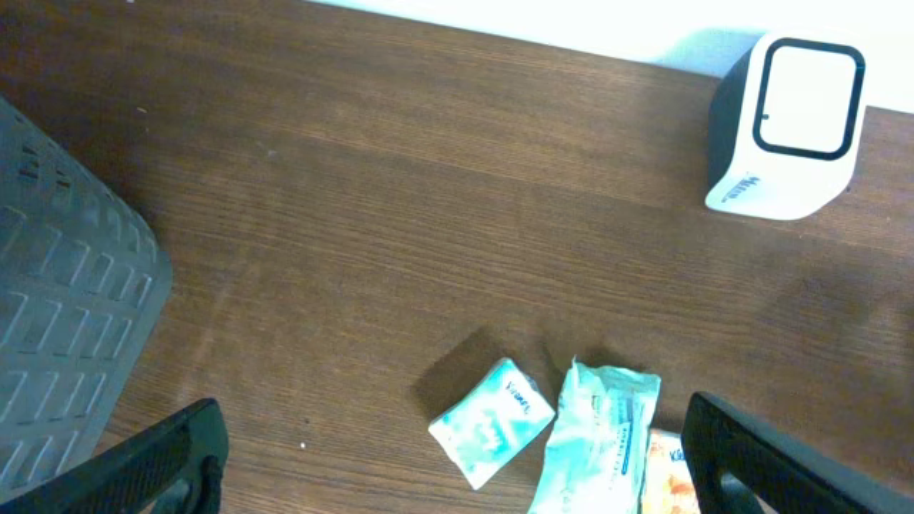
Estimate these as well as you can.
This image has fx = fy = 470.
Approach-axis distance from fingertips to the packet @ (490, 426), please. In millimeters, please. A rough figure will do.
163 mm
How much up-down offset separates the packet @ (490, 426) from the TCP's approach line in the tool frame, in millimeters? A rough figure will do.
Down by 170 mm
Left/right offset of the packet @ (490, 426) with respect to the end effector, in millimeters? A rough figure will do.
Right by 23 mm
